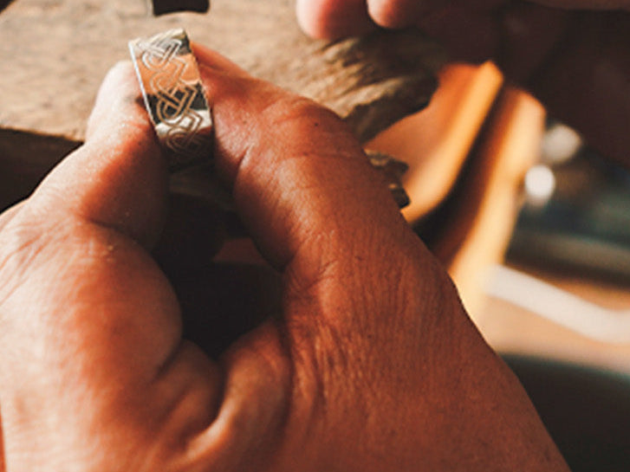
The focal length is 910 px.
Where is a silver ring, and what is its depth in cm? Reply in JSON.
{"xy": [175, 97], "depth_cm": 12.6}
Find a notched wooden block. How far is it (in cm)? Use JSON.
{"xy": [104, 22], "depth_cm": 18.6}
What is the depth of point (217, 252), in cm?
14.3
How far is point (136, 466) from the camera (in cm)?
9.8
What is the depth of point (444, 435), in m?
0.113
